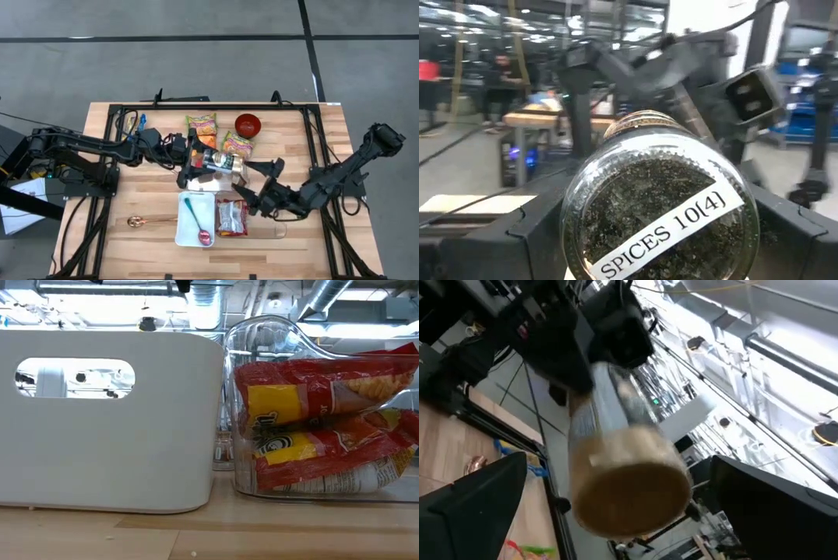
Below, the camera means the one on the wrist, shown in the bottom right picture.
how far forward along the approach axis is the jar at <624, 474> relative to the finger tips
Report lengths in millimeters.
Around 6mm to go.

